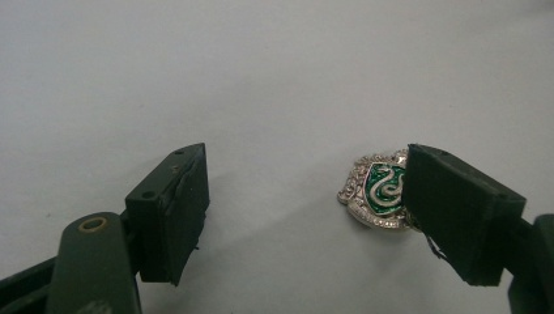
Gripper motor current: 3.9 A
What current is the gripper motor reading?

3.9 A

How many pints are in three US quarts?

Six pints.

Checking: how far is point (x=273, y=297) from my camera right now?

9.5 cm

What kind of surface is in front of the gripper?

A plain, pale grey or white surface.

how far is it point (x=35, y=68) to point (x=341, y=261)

15.4 cm

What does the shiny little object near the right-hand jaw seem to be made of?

It seems to be made of silvery metal with small sparkling stones.

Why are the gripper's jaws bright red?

They aren't red; they're black.

